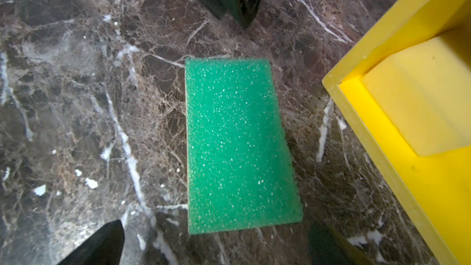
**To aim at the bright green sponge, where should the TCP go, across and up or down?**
Approximately 1.8 cm right and 0.8 cm up.

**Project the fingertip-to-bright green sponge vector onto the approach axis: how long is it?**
6.2 cm or so.

